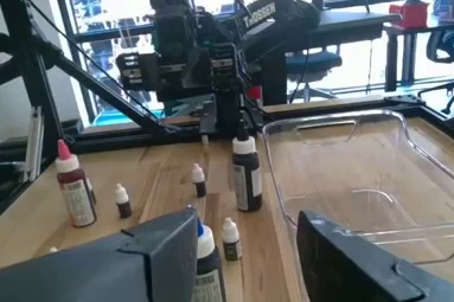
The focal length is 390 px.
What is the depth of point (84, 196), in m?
0.505
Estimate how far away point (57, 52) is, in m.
0.707
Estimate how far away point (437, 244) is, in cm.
39.8
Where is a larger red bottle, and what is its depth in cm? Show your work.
Location: (72, 180)
Edge pixels: (59, 140), (87, 225)
Span in the image = √((87 - 59)² + (225 - 140)²) = 89 px
Real span ≈ 11.9 cm
Depth = focal length × real span / span in the image = 390 × 11.9 / 89 = 52.1 cm
